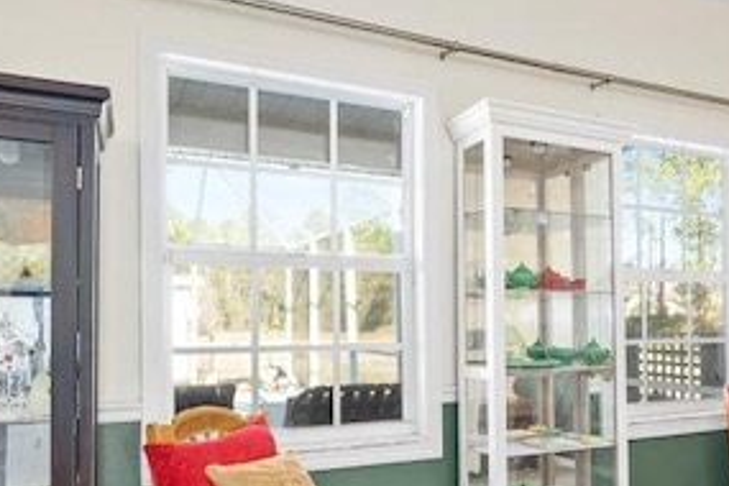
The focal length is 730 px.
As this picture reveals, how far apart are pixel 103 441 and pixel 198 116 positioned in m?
1.21

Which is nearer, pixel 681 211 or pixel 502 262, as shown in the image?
pixel 502 262

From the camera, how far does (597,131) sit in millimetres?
2972

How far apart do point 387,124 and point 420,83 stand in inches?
8.7

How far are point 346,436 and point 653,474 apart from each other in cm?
160

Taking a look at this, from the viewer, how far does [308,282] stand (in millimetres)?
2948

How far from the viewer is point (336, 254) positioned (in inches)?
117

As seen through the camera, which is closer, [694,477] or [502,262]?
[502,262]

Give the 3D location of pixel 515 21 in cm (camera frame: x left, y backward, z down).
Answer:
(-69, -328, -97)

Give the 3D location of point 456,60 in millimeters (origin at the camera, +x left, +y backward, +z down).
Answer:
(-406, -3136, -758)

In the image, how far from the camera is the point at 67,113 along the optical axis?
82.8 inches

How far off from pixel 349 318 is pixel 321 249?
301 millimetres

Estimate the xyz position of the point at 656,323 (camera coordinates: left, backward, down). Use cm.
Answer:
(-152, -360, 42)

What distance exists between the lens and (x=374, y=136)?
3.12 metres

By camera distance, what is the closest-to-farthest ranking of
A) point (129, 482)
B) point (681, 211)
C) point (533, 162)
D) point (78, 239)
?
point (78, 239), point (129, 482), point (533, 162), point (681, 211)

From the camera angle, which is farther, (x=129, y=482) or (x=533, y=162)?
(x=533, y=162)

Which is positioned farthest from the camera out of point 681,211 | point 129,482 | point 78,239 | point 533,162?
point 681,211

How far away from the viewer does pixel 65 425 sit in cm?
202

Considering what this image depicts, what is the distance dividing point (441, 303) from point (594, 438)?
88 centimetres

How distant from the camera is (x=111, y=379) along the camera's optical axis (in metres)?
2.54

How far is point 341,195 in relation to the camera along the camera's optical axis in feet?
9.94

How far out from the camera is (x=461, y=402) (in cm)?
294

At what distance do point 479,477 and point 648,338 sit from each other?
4.31 ft
